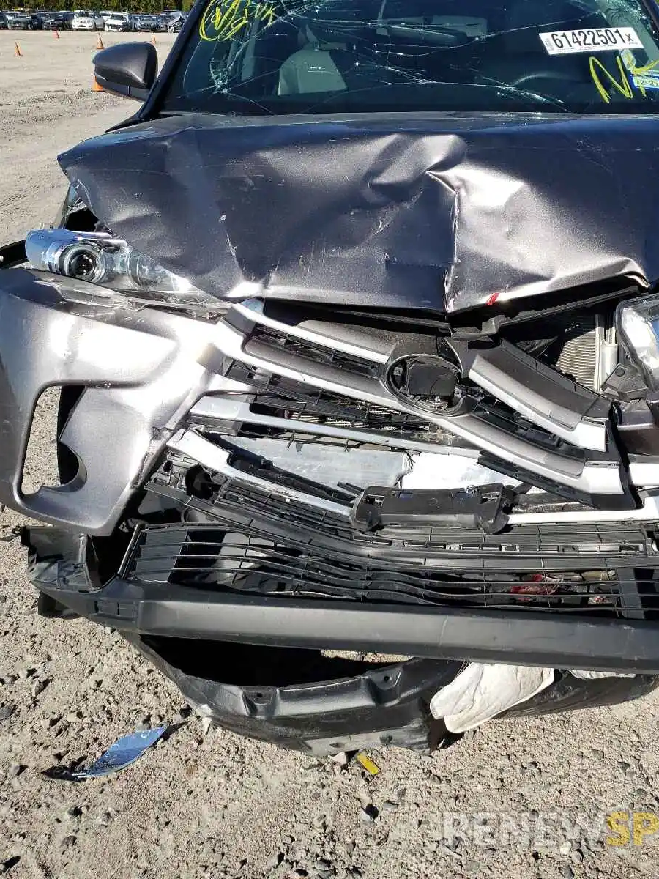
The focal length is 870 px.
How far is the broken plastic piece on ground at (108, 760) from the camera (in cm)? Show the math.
Endpoints: (50, 777), (166, 725)
Actual span: about 33.3 cm
Apparent span = sqrt((166 - 50)^2 + (777 - 725)^2) = 127 px
Distance from the camera = focal length * actual span / apparent span = 870 * 33.3 / 127 = 228.1 cm
